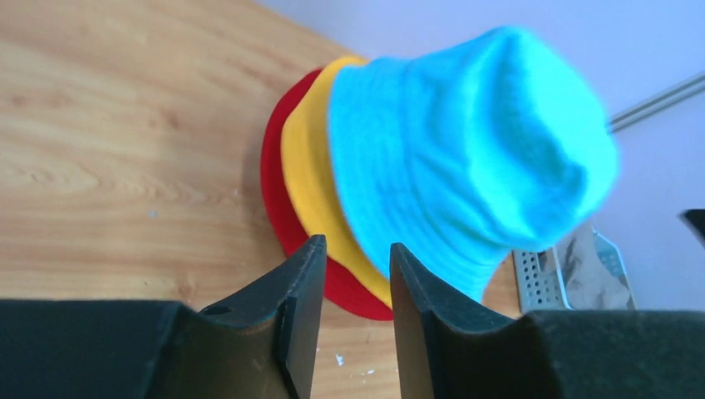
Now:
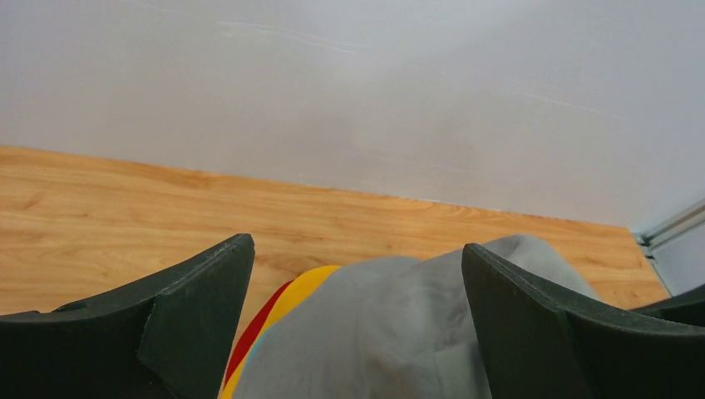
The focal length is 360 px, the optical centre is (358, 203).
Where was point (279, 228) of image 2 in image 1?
[268, 50]
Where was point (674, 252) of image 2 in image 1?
hidden
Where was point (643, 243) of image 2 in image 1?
hidden
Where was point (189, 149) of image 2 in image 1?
out of view
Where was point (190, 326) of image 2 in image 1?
on the gripper
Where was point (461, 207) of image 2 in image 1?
hidden
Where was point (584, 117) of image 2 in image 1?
[546, 20]
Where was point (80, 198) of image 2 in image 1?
out of view
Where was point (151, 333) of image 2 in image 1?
on the gripper
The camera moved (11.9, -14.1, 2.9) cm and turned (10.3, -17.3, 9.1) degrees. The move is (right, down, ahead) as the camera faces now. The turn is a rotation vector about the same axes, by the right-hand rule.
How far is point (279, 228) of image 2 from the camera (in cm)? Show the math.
Match in image 1: (268, 50)
Lens distortion: small
Without the rotation = (268, 50) rotated by (-10.3, 17.3, -9.1) degrees = (364, 132)
Parallax in y = 132 - 228 = -96 px
Pixels from centre = 132 - 203 = -71 px
Depth = (focal length · move down - pixels from centre · move ahead) / parallax = (360 · (-14.1) - (-71) · 2.9) / (-96) = (-5076 - (-205.9)) / (-96) = -4870.1 / (-96) = 50.7 cm
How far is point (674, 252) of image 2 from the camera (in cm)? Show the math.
Match in image 1: hidden, so can't triangulate
Depth by eye ≈ 72.9 cm
